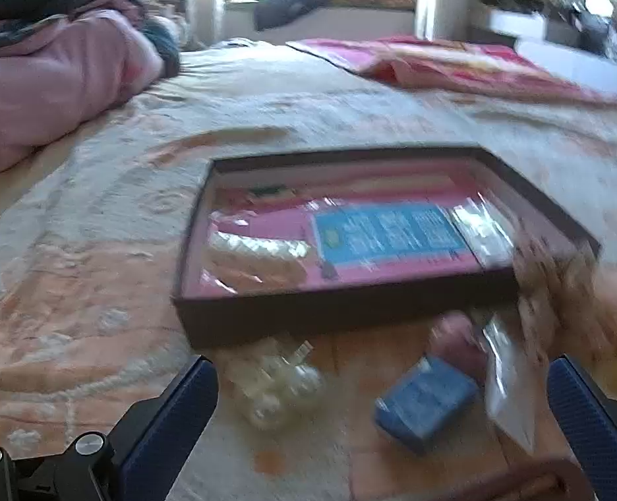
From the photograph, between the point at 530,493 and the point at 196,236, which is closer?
the point at 530,493

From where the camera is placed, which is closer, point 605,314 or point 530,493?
point 530,493

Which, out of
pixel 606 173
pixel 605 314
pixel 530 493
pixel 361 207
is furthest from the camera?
pixel 606 173

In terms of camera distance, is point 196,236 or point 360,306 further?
point 196,236

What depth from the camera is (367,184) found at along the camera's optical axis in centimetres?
41.8

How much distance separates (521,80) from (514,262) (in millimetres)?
891

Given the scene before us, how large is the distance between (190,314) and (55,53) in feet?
2.28

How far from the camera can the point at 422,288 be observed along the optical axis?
0.24 meters

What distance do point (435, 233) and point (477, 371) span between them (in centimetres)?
17.3

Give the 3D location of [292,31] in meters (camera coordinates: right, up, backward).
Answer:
(-0.162, 1.498, -2.515)

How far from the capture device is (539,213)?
1.065 feet

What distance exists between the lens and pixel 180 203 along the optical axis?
0.42 metres

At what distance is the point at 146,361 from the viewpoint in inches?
9.06

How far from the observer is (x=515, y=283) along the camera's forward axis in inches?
9.62

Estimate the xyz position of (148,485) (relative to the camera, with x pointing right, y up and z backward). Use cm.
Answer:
(-3.6, -4.9, -7.2)

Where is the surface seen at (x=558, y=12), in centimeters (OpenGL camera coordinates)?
(153.1, 156.2, -191.8)

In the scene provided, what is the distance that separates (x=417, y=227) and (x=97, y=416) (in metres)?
0.28

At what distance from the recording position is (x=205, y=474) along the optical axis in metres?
0.17

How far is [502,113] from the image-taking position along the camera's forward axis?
0.66 m

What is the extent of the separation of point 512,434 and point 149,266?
0.29 meters

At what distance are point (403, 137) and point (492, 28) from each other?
8.278 ft

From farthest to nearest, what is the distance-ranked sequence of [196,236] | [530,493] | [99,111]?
[99,111], [196,236], [530,493]

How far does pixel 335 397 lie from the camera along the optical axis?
0.20 meters
